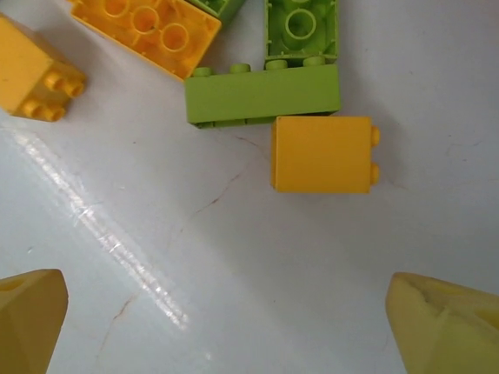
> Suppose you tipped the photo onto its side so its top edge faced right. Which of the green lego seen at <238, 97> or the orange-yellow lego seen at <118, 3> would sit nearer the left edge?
the green lego
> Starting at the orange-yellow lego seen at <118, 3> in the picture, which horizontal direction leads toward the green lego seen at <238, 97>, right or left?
right
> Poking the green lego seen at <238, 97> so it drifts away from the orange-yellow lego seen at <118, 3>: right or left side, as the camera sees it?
left
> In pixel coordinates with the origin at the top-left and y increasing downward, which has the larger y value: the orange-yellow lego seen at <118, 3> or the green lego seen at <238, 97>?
the green lego
